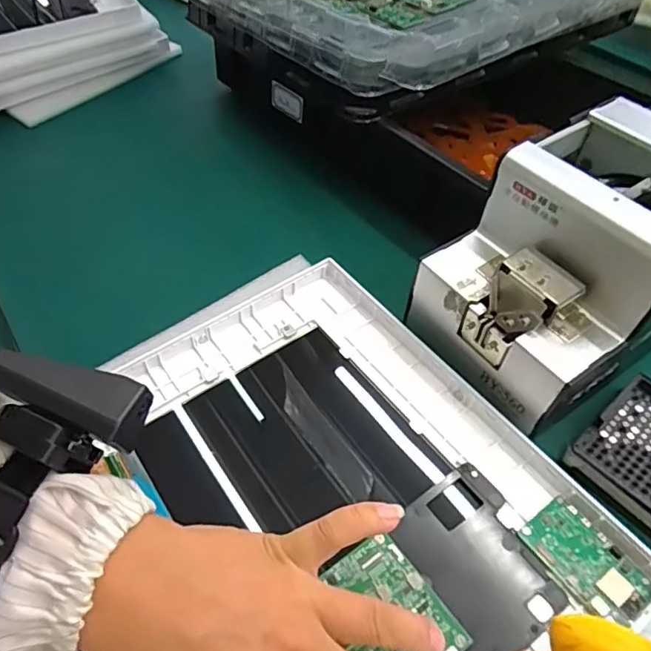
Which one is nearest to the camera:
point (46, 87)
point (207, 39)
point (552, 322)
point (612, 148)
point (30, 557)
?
point (30, 557)

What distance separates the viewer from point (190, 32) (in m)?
0.78

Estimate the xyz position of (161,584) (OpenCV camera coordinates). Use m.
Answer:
(-0.065, 0.101, 0.210)

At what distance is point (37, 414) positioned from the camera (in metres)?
0.22

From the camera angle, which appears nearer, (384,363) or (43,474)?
(43,474)

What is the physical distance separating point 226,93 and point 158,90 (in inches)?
4.50

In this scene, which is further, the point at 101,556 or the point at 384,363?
the point at 384,363

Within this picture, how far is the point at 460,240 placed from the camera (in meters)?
0.40

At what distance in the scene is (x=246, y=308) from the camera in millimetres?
430

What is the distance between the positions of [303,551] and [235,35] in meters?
0.55

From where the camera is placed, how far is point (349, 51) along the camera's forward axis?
0.46 metres

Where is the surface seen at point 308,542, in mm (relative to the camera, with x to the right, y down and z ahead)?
(-9, 101, 258)

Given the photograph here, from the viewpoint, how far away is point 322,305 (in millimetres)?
451

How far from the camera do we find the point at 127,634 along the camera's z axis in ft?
0.67

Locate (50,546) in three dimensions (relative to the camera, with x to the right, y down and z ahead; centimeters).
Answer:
(-10.6, 8.5, 20.2)

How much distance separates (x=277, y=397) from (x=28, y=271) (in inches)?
25.35

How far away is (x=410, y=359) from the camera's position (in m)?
0.41

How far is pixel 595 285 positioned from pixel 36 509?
332 mm

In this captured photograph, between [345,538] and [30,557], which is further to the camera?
[345,538]

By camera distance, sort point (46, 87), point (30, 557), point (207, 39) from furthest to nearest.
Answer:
point (207, 39) → point (46, 87) → point (30, 557)

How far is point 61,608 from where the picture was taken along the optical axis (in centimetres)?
19.9

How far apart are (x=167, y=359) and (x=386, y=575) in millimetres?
214

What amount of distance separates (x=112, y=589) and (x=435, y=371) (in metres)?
0.26
